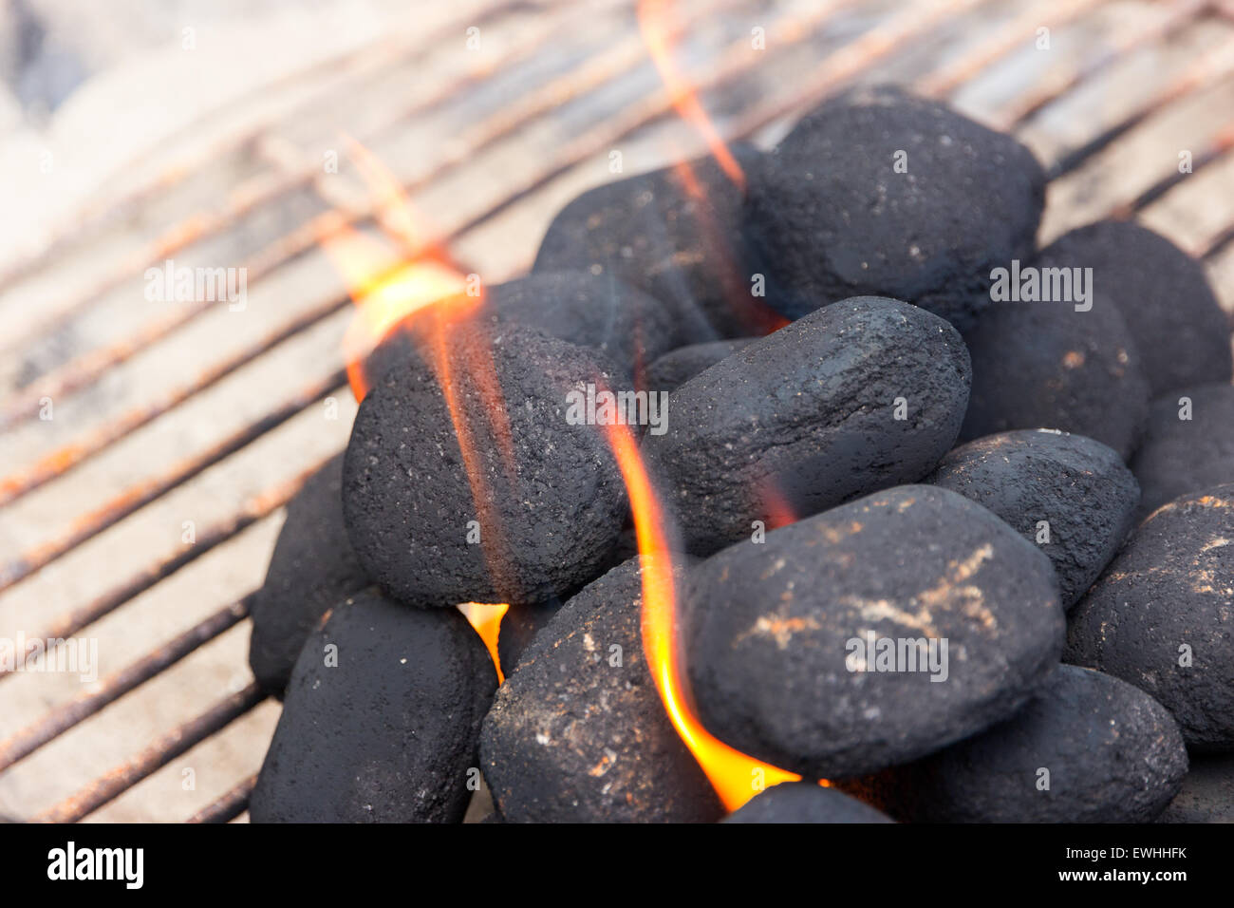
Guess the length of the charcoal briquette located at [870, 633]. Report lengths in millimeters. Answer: 57
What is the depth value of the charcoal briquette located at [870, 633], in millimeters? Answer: 254
